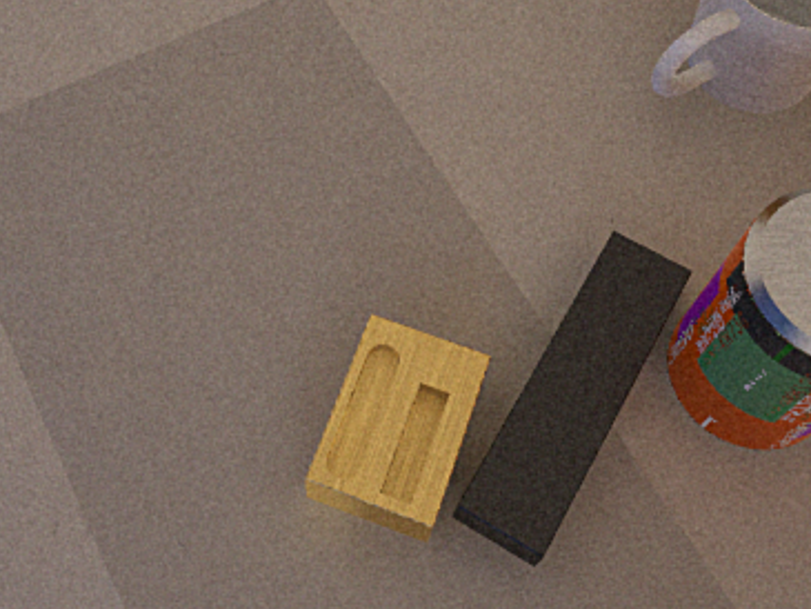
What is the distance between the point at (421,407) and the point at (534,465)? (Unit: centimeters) 5.3
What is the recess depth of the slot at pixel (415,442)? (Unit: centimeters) 0.9
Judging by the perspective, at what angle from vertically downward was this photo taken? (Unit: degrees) 24
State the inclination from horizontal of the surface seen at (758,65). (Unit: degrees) 86
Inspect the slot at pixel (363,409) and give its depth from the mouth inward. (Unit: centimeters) 0.6
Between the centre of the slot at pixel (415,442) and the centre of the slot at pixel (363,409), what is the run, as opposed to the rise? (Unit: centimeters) 2.5
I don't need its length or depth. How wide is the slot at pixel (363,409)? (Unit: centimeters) 1.4
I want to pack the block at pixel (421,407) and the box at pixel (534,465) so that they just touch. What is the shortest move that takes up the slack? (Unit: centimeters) 0.6
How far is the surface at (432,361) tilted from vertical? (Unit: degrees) 90
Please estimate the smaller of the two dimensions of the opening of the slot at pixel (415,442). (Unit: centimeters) 1.3
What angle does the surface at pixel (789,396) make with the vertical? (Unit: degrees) 0
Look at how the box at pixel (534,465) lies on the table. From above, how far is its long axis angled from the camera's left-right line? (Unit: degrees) 60
